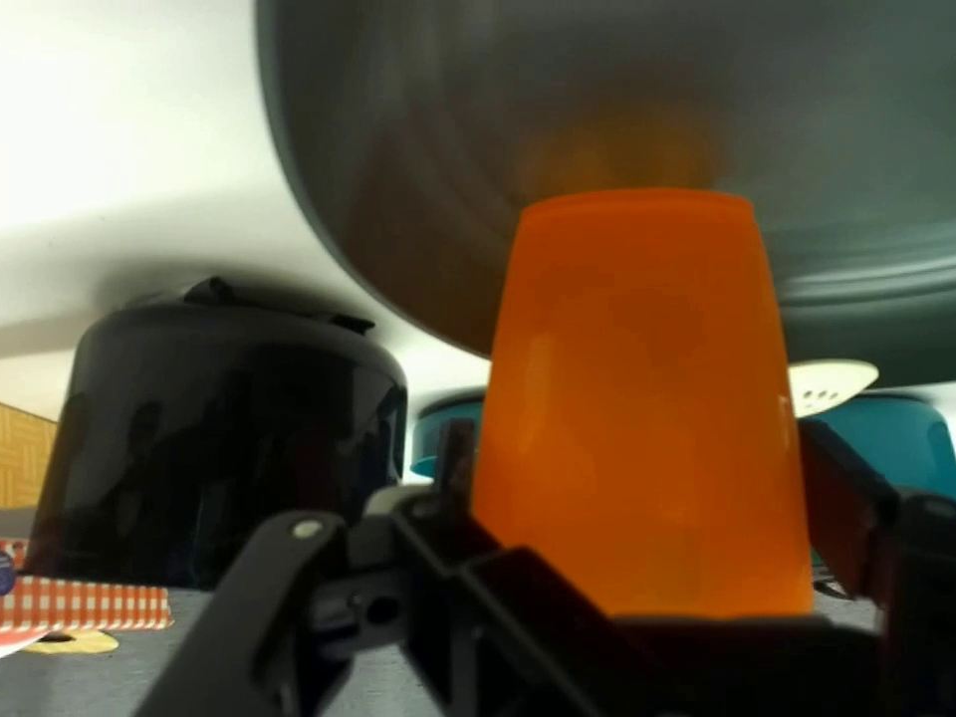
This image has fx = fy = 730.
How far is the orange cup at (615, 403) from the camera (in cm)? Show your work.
Real span: about 6.0 cm
Edge pixels: (485, 403), (790, 403)
Span in pixels = 790 - 485 = 305 px
Distance = focal length * real span / span in pixels = 730 * 6.0 / 305 = 14.4 cm
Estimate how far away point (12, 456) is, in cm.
33.5
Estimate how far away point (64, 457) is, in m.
0.208
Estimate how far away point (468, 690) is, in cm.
10.3
